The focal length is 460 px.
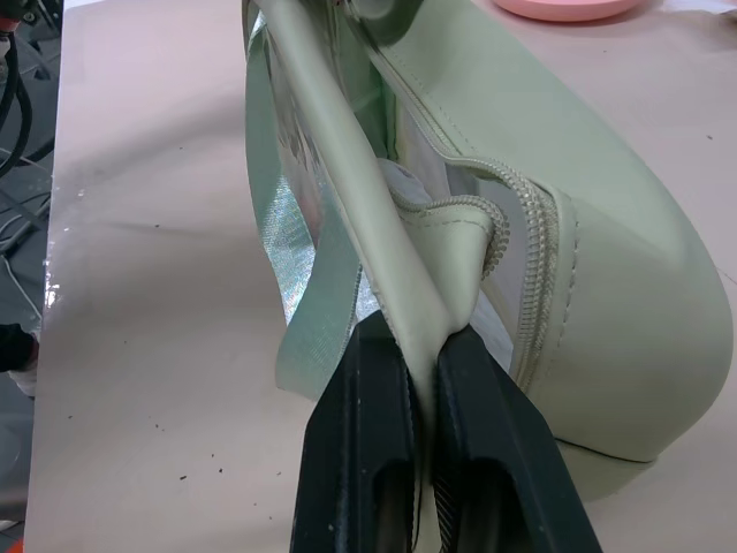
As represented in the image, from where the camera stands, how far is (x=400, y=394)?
63mm

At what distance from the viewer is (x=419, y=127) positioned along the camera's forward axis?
0.426ft

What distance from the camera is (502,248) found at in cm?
8.1

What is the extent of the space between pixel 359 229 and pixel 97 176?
0.363 meters

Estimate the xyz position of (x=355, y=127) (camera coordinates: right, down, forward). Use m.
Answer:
(-0.002, -0.030, 0.091)

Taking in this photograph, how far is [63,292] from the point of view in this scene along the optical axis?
29.3cm

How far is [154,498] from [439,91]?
0.213 meters

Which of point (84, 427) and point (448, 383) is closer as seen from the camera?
point (448, 383)

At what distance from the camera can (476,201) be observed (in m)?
0.084

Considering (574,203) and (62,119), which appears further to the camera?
(62,119)

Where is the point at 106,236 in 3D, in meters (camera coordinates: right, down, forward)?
(-0.184, -0.029, 0.324)

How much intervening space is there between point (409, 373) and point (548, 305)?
0.098ft

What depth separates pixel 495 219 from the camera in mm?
82

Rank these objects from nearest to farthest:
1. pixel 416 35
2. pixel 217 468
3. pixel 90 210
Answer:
pixel 416 35, pixel 217 468, pixel 90 210

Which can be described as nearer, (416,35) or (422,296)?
(422,296)

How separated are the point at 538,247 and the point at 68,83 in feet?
1.758

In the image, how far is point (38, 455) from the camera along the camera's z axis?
22.8cm

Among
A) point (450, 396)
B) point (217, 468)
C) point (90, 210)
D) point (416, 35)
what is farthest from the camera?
point (90, 210)

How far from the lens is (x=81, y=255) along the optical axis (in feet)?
1.030

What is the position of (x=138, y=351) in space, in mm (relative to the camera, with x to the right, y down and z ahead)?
(-130, 44, 262)

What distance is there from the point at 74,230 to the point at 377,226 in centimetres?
32.9

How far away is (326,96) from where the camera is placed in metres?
0.093

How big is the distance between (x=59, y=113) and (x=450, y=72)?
43.2cm
